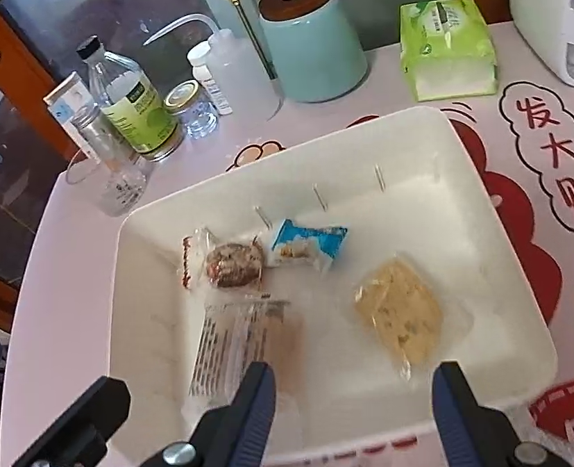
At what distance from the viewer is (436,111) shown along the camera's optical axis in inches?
12.68

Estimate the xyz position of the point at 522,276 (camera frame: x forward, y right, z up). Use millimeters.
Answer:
(227, 141, -25)

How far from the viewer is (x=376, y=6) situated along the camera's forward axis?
53.1cm

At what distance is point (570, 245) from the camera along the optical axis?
307mm

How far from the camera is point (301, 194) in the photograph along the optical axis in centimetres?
40.2

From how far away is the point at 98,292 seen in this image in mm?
496

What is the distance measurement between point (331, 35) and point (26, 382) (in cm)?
58.2

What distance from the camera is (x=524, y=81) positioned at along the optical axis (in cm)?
42.1

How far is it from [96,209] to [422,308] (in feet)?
1.62

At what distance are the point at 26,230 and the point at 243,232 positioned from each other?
987 mm

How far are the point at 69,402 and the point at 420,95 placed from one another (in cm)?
54.2

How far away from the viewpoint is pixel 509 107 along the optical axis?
409 millimetres

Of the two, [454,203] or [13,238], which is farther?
[13,238]

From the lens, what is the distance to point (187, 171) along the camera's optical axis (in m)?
0.55

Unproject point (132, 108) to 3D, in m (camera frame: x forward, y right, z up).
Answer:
(0.503, -0.201, 0.160)

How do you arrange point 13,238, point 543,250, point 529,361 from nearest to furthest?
point 529,361 < point 543,250 < point 13,238

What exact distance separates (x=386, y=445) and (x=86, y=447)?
24.5 centimetres

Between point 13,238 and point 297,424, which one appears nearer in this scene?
point 297,424

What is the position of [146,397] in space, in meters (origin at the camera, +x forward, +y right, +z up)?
(0.333, -0.125, -0.137)

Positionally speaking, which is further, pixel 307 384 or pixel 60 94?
pixel 60 94

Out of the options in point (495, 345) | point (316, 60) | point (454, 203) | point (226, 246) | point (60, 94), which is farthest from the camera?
point (60, 94)

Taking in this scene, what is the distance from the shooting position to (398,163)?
0.38 m

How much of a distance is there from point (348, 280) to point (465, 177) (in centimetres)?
13.6
